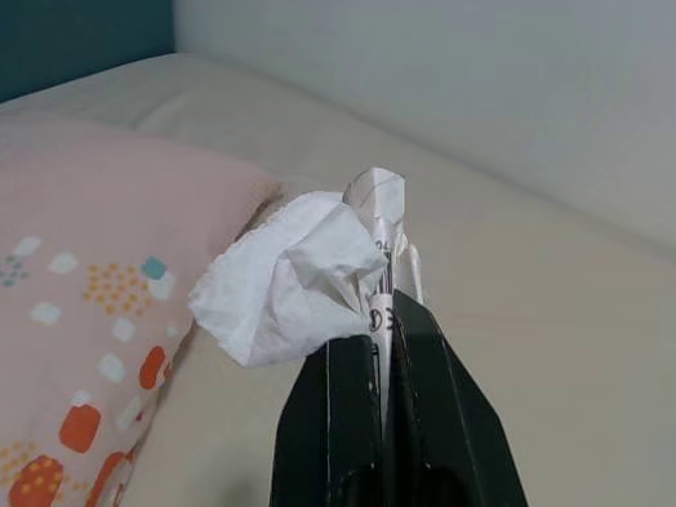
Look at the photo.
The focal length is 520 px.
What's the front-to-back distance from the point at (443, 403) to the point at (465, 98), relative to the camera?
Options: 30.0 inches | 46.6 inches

30.0 inches

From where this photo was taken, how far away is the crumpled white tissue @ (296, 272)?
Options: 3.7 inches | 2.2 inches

3.7 inches

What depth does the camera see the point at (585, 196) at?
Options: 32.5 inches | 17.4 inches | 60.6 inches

32.5 inches

